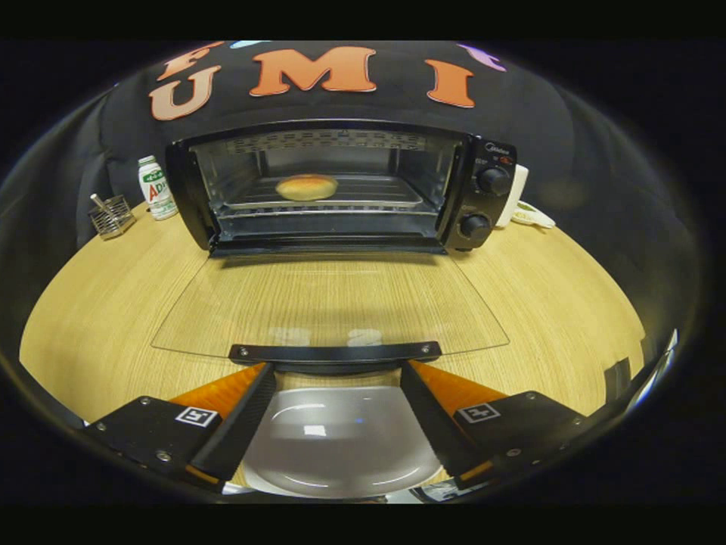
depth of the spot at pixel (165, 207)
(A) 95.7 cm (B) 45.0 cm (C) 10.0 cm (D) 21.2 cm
B
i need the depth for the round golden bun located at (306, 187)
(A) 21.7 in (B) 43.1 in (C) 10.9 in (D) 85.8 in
C
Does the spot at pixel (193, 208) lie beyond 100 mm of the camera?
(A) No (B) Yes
B
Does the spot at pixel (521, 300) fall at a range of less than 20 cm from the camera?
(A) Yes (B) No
B
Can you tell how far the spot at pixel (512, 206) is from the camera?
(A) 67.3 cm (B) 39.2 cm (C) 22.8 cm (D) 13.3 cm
B
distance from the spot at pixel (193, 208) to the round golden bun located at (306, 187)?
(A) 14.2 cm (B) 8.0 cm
A
